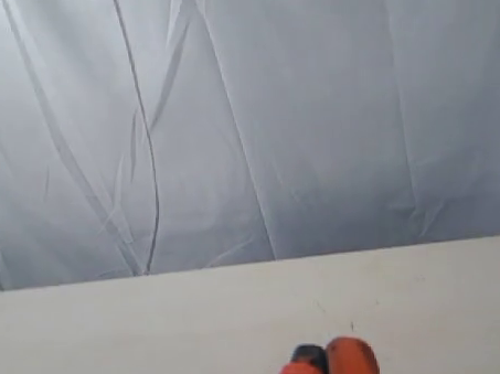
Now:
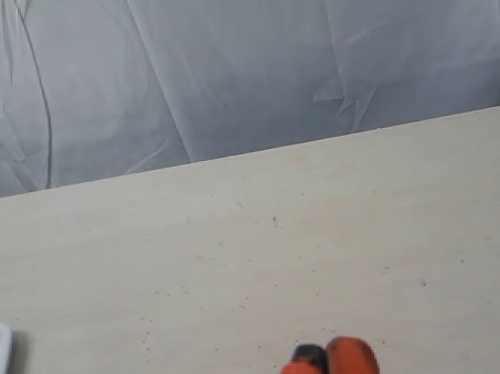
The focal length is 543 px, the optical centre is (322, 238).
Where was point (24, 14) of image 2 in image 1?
[150, 129]
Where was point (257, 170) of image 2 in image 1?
[337, 275]
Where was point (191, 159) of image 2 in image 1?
[275, 256]
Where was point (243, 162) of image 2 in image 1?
[324, 265]
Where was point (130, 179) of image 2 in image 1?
[225, 272]
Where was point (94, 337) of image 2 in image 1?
out of view
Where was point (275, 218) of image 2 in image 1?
[353, 326]
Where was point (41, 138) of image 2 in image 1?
[149, 226]
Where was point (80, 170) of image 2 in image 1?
[177, 254]
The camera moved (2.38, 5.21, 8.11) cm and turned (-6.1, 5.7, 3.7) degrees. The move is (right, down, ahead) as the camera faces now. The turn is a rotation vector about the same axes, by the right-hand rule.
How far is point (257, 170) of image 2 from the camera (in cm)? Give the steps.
In image 1: (337, 275)
Lens distortion: small
With the camera's turn undone = (337, 275) rotated by (6.1, -5.7, -3.7) degrees = (283, 218)
Parallax in y = 218 − 170 = 48 px
Pixels from centre = 218 − 238 = -20 px
Depth = (focal length × move down − pixels from centre × move ahead) / parallax = (543 × 5.21 − (-20) × 8.11) / 48 = (2829.03 − (-162.2)) / 48 = 2991.23 / 48 = 62.3 cm
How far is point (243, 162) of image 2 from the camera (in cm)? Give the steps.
In image 1: (324, 265)
Lens distortion: small
With the camera's turn undone = (324, 265) rotated by (6.1, -5.7, -3.7) degrees = (270, 209)
Parallax in y = 209 − 162 = 47 px
Pixels from centre = 209 − 238 = -29 px
Depth = (focal length × move down − pixels from centre × move ahead) / parallax = (543 × 5.21 − (-29) × 8.11) / 47 = (2829.03 − (-235.19)) / 47 = 3064.22 / 47 = 65.2 cm
